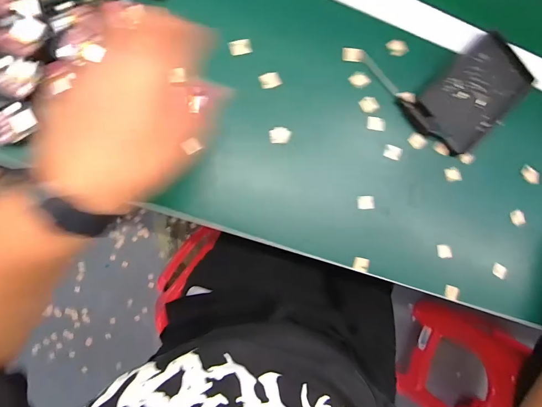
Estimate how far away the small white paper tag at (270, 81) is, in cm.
37.8
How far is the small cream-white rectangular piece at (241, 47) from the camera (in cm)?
37.4
